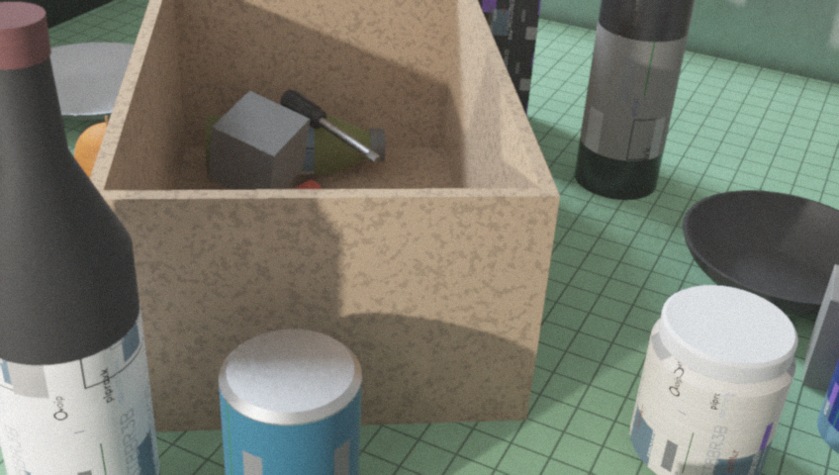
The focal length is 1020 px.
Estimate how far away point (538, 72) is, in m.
1.14
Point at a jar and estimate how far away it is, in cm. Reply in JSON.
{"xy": [713, 383], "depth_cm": 57.2}
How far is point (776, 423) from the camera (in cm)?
60.0
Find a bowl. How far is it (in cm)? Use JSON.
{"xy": [766, 245], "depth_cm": 84.8}
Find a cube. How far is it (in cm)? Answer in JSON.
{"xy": [257, 145], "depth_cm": 78.6}
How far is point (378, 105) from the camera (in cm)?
93.8
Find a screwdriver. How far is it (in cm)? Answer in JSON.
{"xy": [322, 122], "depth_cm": 86.4}
